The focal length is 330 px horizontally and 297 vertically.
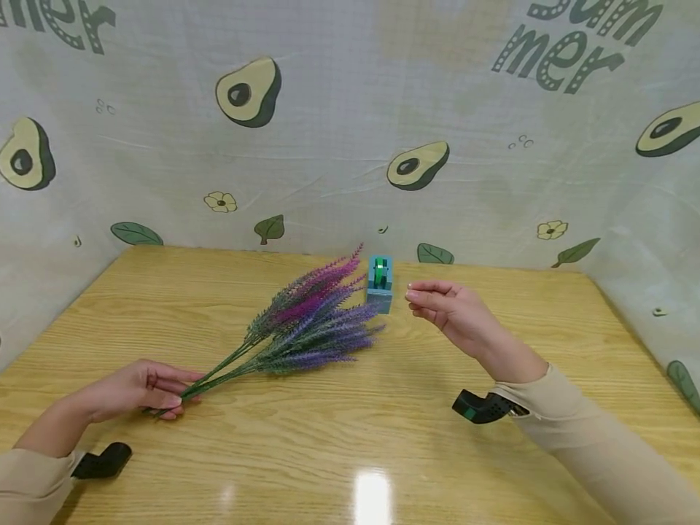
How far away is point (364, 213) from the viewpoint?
630 mm

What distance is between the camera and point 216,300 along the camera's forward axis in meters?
0.607

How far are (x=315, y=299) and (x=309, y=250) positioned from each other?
274 millimetres

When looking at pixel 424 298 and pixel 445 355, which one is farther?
pixel 445 355

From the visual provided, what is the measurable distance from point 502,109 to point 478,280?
363 mm

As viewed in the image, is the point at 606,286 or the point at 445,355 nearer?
the point at 445,355

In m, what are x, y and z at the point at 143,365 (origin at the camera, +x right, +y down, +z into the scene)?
(-0.257, 0.143, 0.423)

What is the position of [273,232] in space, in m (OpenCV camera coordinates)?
(-0.155, -0.067, 0.685)

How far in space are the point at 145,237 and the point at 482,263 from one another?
0.724m

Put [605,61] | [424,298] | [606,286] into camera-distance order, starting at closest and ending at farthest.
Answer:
[424,298], [605,61], [606,286]

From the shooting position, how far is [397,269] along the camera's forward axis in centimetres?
70.4

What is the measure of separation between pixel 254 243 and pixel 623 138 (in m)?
0.671

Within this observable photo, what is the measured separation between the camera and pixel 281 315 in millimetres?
449

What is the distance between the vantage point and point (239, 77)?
17.70 inches

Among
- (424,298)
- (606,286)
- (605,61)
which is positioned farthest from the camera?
(606,286)

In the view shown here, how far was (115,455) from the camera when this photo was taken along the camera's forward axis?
38.1cm

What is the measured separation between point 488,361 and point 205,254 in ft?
1.974

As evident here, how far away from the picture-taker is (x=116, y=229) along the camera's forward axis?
0.684 metres

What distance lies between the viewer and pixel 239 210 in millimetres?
640

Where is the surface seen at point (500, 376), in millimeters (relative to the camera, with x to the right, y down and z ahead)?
(155, 131, 339)

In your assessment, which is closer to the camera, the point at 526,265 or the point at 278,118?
the point at 278,118

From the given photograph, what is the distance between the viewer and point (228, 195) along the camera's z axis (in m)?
0.614

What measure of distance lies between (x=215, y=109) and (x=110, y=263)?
1.389 feet
